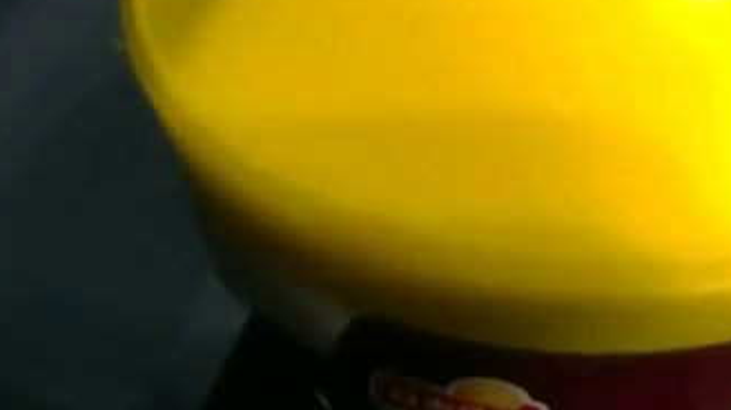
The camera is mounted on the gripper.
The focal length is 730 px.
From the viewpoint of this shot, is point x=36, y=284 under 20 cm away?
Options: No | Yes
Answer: No
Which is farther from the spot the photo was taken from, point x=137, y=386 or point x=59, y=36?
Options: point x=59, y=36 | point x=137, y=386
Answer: point x=59, y=36
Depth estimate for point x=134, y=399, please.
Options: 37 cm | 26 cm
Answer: 26 cm
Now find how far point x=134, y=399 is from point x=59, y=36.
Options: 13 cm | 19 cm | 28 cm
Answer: 19 cm
